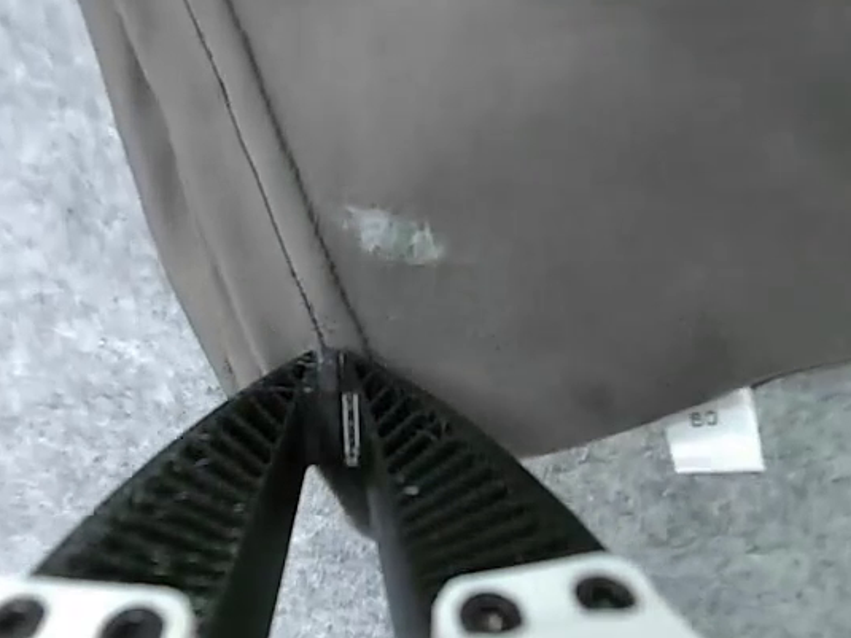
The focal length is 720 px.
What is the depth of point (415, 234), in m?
0.13
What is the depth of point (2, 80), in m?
0.13
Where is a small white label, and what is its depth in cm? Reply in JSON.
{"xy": [711, 428], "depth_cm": 14.6}
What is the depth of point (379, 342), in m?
0.14
